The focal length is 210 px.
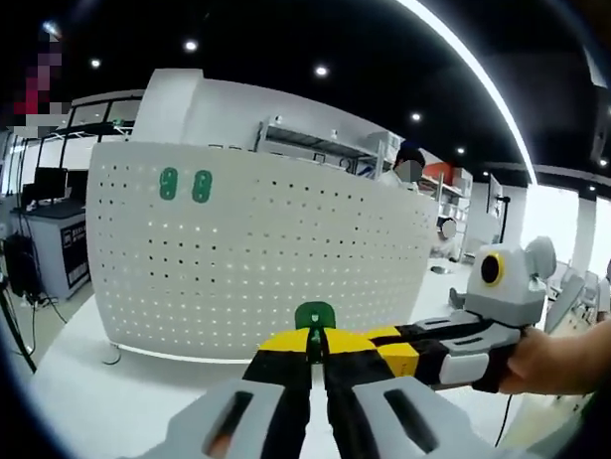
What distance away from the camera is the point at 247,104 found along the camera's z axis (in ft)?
7.818

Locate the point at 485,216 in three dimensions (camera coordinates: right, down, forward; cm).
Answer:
(445.8, -34.4, 380.0)

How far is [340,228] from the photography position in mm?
350

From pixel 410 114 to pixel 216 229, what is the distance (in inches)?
143.93

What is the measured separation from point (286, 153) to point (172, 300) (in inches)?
104.65

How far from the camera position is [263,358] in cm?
7.2

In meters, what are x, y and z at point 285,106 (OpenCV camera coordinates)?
(-0.290, -1.707, 2.567)

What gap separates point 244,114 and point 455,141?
12.589ft

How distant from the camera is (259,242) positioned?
1.009ft

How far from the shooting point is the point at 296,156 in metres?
2.742

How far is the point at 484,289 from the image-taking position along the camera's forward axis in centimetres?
11.9

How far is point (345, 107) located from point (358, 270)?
3.228m

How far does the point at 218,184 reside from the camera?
27.1 centimetres

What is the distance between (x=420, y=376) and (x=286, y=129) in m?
2.301

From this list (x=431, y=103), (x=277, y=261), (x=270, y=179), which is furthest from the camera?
(x=431, y=103)

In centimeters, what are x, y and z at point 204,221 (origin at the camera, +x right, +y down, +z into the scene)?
(-14.4, -1.2, 27.4)

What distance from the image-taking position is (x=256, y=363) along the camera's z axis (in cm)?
6.8

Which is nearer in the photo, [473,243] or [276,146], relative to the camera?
[276,146]

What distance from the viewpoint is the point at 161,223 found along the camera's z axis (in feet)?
0.822

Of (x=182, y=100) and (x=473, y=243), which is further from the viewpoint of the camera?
(x=473, y=243)

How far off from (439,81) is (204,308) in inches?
127.31

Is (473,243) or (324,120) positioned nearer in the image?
(324,120)

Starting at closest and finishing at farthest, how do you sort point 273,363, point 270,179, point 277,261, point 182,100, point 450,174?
1. point 273,363
2. point 270,179
3. point 277,261
4. point 182,100
5. point 450,174
